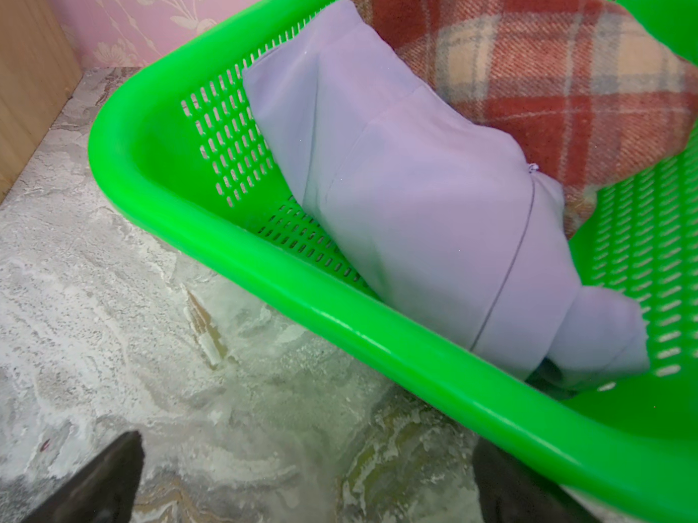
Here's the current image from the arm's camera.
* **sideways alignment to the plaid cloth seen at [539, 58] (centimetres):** right: 12.5
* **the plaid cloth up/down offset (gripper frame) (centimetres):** up: 9.6
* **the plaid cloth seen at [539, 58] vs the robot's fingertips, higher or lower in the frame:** higher
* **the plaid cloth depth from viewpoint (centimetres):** 18.0
